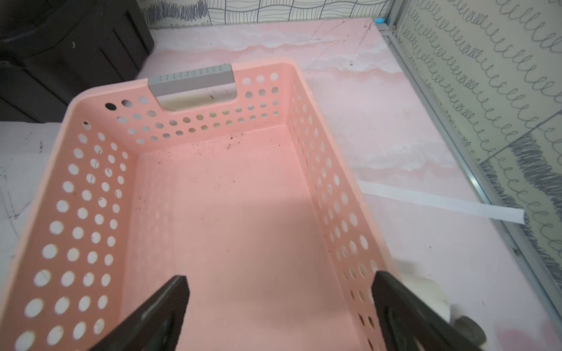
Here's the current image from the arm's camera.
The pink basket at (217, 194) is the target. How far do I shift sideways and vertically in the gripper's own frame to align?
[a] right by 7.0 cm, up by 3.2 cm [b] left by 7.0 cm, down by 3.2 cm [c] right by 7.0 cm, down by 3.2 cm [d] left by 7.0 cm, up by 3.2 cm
b
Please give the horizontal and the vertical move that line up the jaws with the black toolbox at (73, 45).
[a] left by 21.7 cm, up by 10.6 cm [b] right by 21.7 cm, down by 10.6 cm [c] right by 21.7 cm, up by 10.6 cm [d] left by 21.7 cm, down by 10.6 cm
a
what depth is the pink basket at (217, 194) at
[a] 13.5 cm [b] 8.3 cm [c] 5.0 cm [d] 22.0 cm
d
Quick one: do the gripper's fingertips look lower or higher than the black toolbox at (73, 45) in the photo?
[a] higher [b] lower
b
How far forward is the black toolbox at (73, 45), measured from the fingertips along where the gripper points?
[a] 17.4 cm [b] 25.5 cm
a
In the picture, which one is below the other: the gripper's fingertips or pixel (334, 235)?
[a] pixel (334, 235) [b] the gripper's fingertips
b
